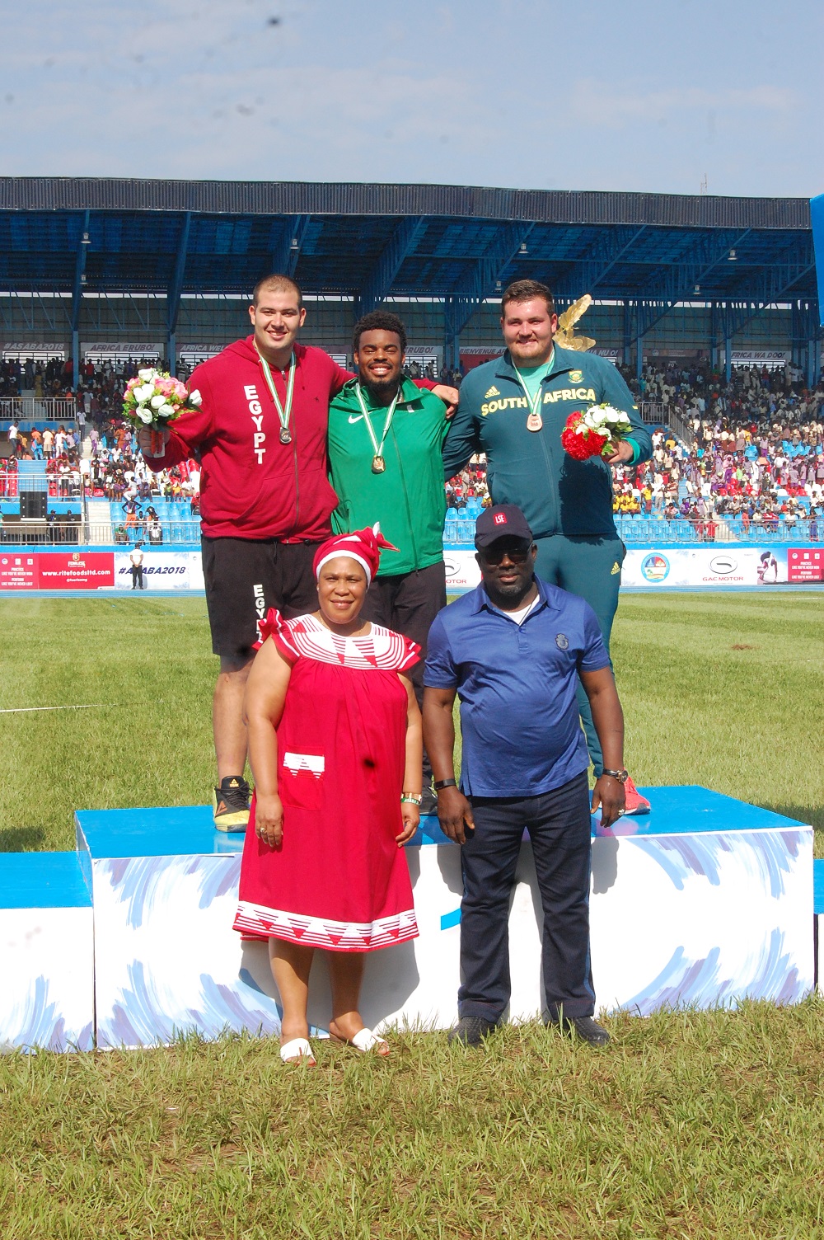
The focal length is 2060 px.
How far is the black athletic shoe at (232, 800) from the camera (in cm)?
729.8
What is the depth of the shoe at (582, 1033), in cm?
667.0
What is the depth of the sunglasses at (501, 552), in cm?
665.0
